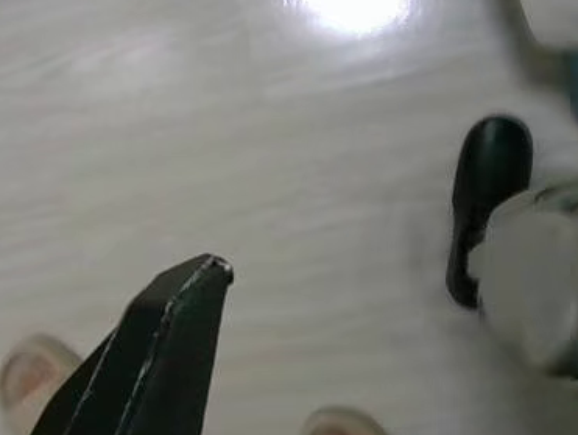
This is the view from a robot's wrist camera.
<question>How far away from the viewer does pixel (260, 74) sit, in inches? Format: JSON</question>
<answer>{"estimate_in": 24.2}</answer>
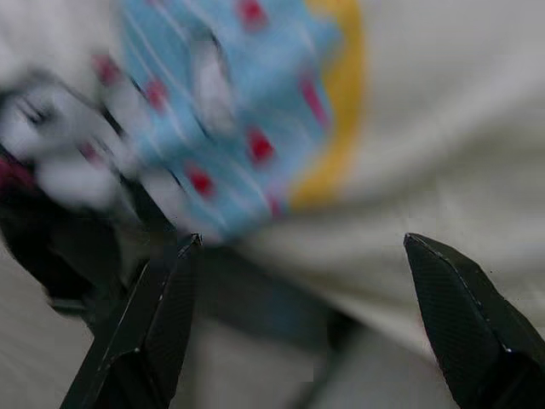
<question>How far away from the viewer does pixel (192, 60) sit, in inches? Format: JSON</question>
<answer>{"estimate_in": 5.4}</answer>
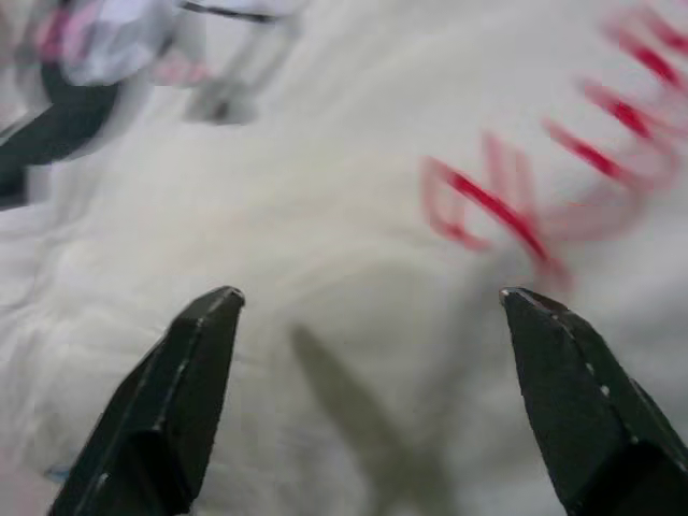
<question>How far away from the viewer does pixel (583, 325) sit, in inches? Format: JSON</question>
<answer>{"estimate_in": 3.3}</answer>
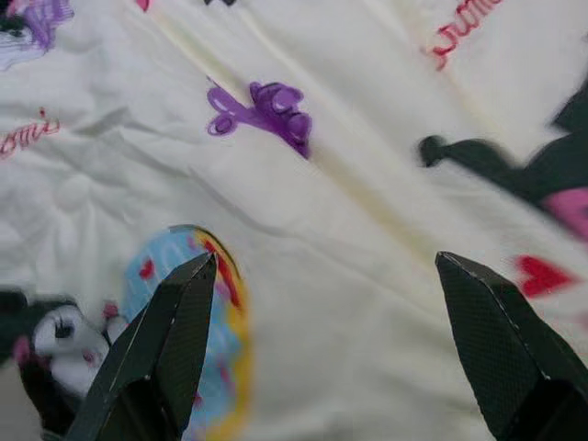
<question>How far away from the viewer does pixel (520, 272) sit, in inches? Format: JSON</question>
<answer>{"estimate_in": 7.5}</answer>
